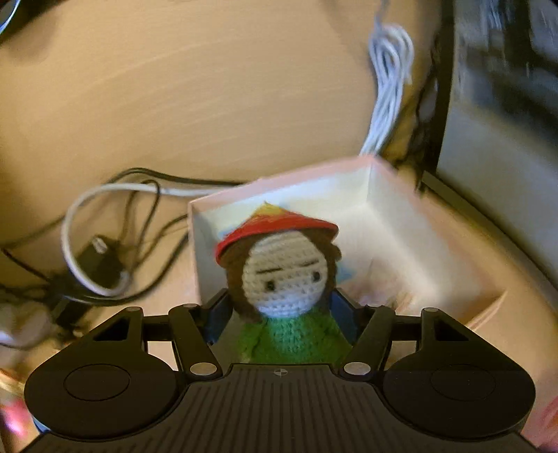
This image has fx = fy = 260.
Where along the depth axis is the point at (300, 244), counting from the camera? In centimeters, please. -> Roughly 11.5 cm
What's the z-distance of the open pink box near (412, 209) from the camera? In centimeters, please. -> Roughly 20.0 cm
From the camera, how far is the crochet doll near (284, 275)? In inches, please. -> Roughly 4.4 in
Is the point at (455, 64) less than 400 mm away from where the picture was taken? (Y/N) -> Y
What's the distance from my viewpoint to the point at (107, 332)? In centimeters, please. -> Roughly 6.9 cm
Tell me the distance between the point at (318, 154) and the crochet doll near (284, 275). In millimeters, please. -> Roughly 231 mm
